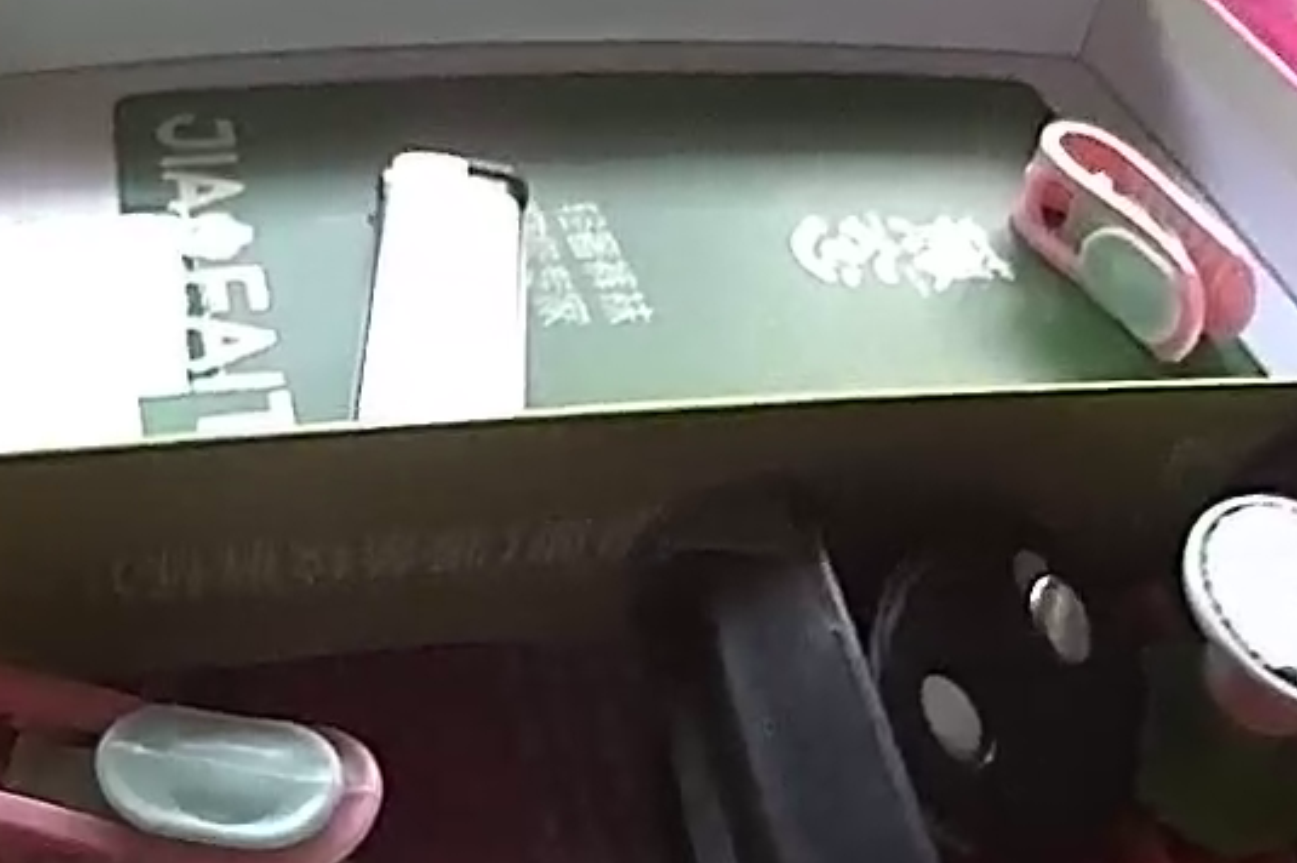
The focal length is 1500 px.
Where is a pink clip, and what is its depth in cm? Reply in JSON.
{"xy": [1130, 216], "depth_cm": 23.0}
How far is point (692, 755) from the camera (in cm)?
14.7
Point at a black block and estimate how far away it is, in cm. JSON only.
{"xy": [815, 774], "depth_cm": 14.0}
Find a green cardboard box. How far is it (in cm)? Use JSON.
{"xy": [488, 544], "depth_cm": 16.0}
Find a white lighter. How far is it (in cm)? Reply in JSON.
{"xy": [442, 282], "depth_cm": 20.5}
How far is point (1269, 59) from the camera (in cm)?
24.9
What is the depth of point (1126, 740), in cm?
16.9
